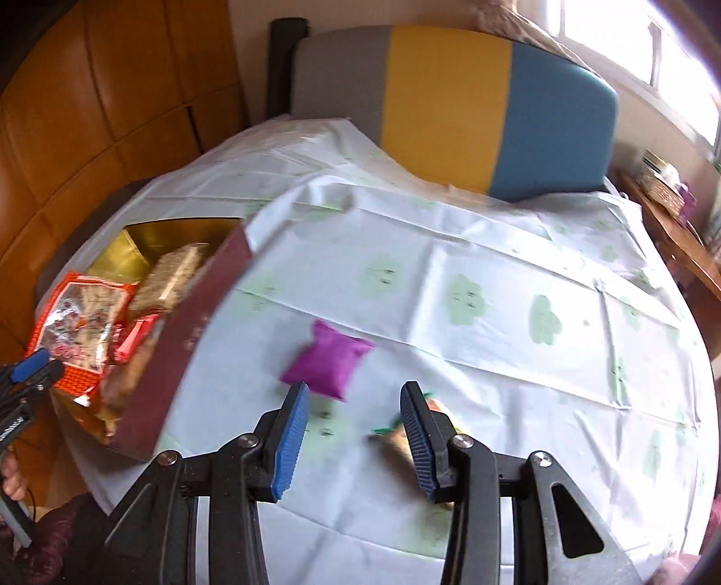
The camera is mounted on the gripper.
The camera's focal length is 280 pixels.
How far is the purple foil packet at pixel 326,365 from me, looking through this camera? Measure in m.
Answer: The purple foil packet at pixel 326,365 is at a depth of 0.207 metres.
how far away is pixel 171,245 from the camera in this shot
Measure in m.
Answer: The distance from the camera to pixel 171,245 is 0.350 metres.
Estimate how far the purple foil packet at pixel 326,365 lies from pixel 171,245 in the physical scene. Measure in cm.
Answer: distance from pixel 171,245 to the purple foil packet at pixel 326,365 is roughly 33.1 centimetres
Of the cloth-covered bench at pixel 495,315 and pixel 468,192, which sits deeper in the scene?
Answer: Of the cloth-covered bench at pixel 495,315 and pixel 468,192, the one with the larger depth is pixel 468,192.
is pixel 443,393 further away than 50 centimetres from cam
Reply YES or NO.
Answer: NO
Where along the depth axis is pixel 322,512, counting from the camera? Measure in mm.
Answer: From the lens, pixel 322,512 is about 162 millimetres away.
